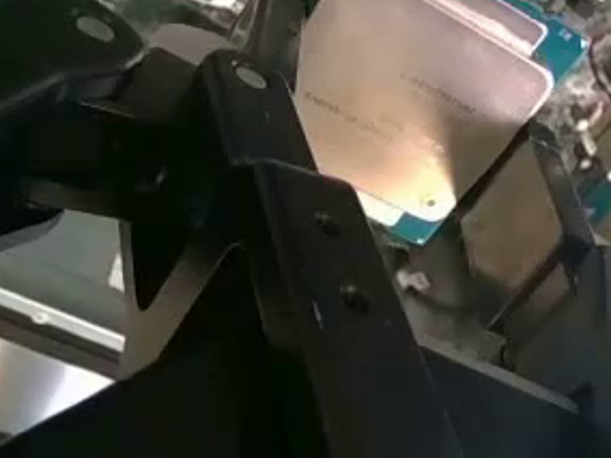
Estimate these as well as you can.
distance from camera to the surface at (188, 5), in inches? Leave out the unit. 14.1
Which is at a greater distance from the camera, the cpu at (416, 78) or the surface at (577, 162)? surface at (577, 162)
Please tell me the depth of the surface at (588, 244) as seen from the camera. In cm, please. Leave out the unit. 12.3
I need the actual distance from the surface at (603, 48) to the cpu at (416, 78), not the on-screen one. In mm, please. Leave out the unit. 260
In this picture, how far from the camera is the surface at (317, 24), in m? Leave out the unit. 0.131
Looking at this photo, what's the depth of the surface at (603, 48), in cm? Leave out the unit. 35.9
